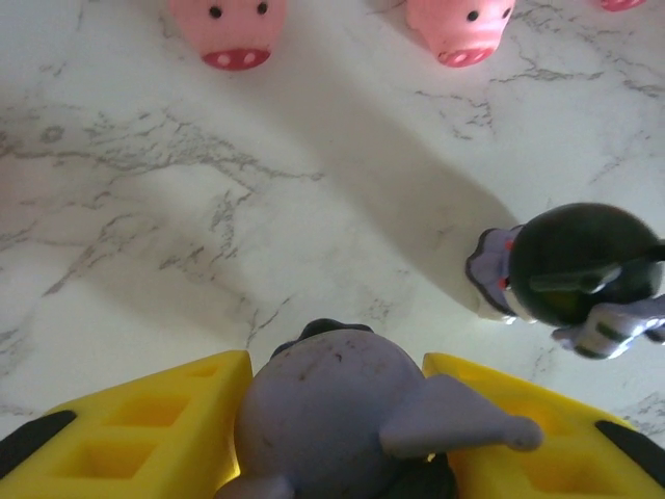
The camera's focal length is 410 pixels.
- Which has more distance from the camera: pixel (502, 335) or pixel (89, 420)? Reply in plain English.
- In terms of distance to the camera, between pixel (89, 420) and pixel (502, 335) the larger belongs to pixel (502, 335).
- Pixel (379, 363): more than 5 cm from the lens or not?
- Yep
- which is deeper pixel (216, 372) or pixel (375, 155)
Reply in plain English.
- Of the pair pixel (216, 372) and pixel (375, 155), the one farther out is pixel (375, 155).
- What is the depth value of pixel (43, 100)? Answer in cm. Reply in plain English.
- Measured from the camera, pixel (43, 100) is 10.4 cm away.
